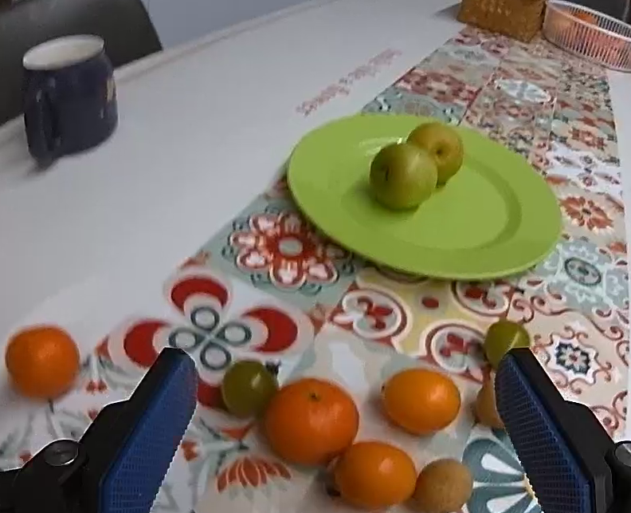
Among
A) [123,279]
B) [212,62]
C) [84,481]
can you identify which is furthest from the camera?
[212,62]

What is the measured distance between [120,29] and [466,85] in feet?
1.551

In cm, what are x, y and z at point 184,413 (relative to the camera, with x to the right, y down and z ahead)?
(-3.2, 3.8, 11.3)

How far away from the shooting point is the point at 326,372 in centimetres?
26.0

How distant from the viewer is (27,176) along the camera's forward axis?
370 millimetres

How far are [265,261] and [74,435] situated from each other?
0.163 meters

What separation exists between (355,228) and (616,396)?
0.203 metres

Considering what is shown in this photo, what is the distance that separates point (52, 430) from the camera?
0.214 m

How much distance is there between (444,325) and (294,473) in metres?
0.130

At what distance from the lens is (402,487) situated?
19.2 cm

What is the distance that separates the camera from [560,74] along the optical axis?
706mm

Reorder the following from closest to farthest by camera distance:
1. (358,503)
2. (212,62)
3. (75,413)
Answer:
1. (358,503)
2. (75,413)
3. (212,62)

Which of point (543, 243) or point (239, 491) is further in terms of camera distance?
point (543, 243)

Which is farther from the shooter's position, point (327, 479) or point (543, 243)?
point (543, 243)

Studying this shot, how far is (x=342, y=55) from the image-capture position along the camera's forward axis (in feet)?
2.090

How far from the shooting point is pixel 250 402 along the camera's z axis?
0.732 feet

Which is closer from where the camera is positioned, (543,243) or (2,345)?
(2,345)

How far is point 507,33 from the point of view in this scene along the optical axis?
83.9cm

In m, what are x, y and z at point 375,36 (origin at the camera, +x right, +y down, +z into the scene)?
(0.093, -0.348, 0.723)

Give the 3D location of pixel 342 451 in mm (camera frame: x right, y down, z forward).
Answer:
(11, 87, 208)

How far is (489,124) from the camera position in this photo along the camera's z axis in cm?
51.3

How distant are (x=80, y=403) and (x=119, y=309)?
0.219 ft

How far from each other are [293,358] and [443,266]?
11.0 centimetres
